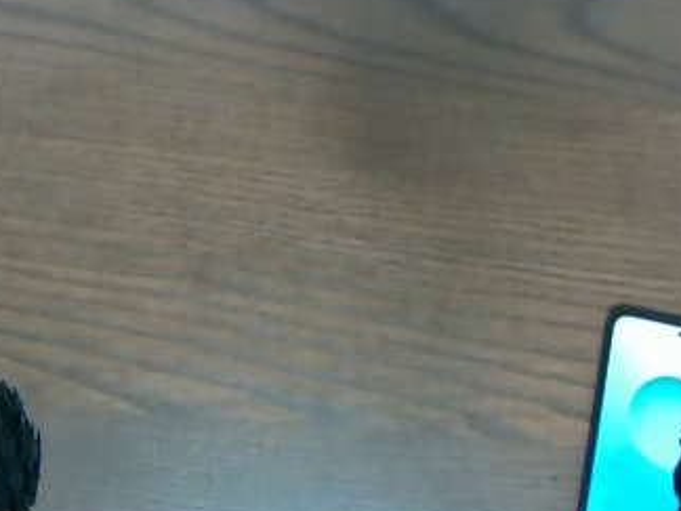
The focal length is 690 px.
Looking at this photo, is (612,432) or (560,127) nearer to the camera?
(612,432)

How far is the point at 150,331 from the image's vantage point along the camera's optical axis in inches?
14.40

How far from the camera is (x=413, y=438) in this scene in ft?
1.171

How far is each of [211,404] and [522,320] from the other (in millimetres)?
169

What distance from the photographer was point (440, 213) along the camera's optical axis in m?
0.376

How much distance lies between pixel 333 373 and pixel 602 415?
0.140 m

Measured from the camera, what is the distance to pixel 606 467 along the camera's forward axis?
1.135ft

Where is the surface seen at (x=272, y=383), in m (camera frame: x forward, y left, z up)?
(0.361, 0.035, -0.066)

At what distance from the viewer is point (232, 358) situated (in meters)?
0.363

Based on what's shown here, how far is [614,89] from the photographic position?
1.271ft

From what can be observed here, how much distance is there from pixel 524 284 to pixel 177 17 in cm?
25.0

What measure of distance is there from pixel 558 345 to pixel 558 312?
0.018 meters

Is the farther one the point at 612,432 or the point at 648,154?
the point at 648,154

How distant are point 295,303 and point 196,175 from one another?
0.090 m

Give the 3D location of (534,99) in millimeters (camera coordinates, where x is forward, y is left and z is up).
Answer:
(386, -112, 90)

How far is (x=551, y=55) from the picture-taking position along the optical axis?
0.391 m

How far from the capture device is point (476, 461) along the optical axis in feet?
1.164

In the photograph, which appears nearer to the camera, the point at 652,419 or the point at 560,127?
the point at 652,419

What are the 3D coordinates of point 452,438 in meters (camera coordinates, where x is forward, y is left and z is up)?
(0.357, -0.058, -0.094)

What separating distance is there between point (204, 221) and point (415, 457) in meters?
0.166

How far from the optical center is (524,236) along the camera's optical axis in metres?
0.374
